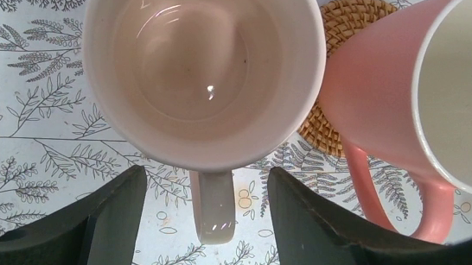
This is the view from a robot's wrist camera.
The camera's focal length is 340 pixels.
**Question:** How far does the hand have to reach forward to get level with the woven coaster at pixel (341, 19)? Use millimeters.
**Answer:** 113 millimeters.

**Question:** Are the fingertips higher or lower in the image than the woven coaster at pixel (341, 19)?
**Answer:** Lower.

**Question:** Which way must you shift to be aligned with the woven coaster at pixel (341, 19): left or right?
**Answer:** Right.

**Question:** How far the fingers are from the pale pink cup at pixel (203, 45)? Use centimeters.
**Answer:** 8.1 centimeters.

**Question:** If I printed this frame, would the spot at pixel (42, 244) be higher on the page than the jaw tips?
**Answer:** No.

